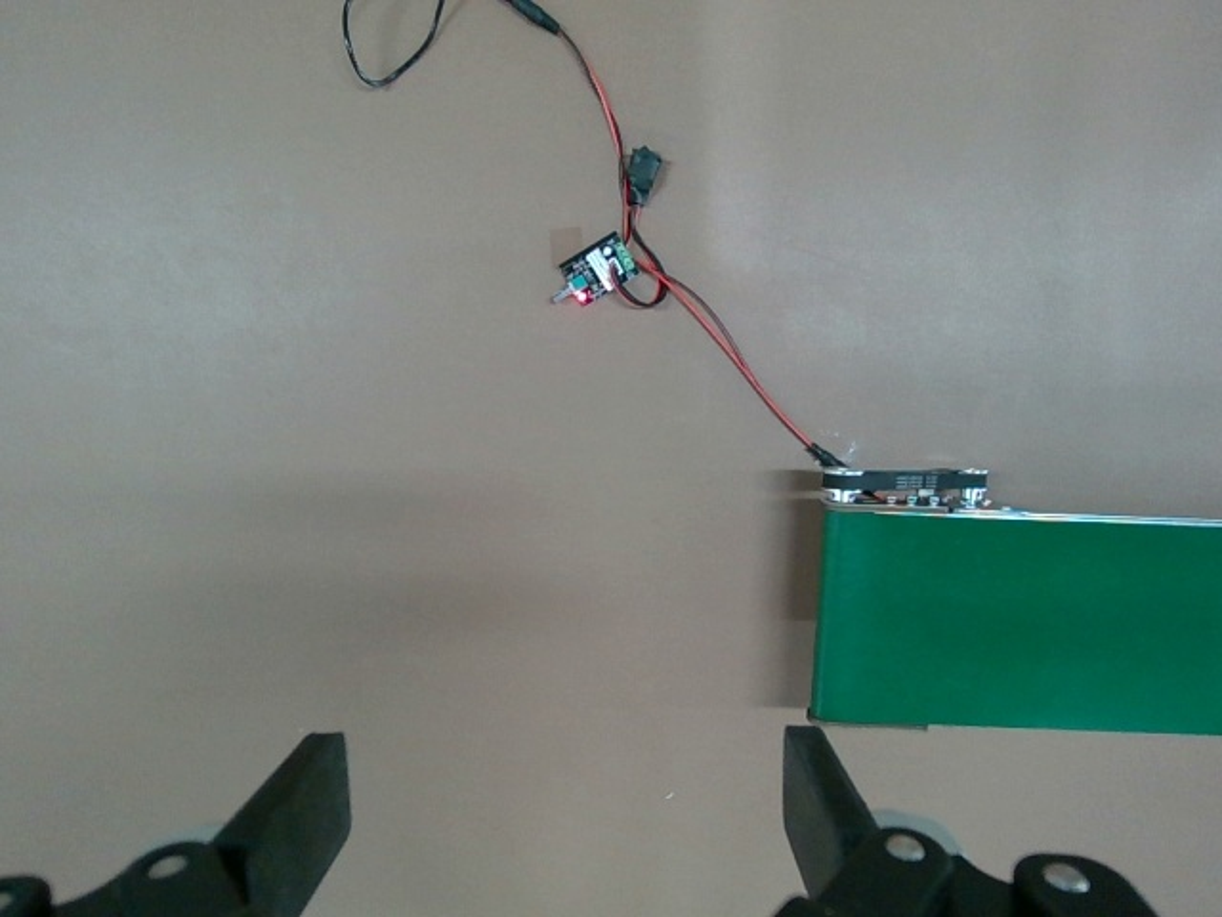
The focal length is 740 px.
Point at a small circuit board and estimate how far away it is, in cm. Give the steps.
Position in the image: (604, 266)
Edge pixels: (554, 296), (628, 252)
Span in the image = √((628 − 554)² + (296 − 252)²) = 86 px
Physical span ≈ 6.3 cm
Distance from the camera = focal length × physical span / span in the image = 740 × 6.3 / 86 = 54.2 cm
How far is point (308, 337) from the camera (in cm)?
56.1
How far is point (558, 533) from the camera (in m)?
0.57
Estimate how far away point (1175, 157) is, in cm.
52.3
